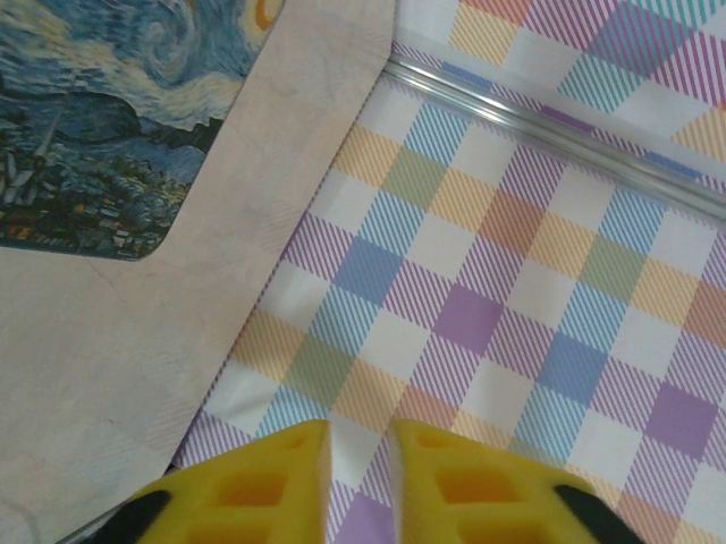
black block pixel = Not found.
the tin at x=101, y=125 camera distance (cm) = 12
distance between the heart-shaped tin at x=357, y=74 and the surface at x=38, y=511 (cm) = Not in frame.
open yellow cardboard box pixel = Not in the image.
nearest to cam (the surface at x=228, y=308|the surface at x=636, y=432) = surface at x=228, y=308
